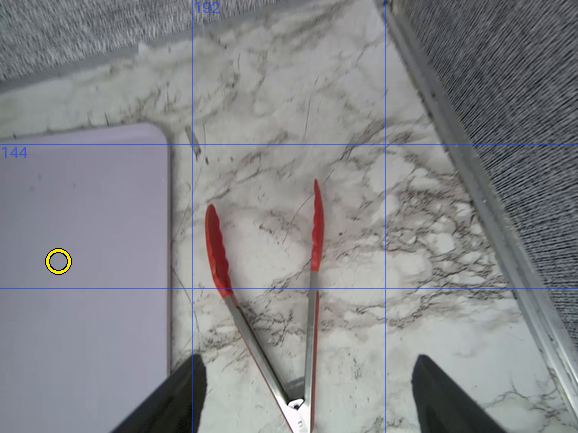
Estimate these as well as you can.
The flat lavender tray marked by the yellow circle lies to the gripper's left.
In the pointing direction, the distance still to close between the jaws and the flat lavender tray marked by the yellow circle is 0.180 m.
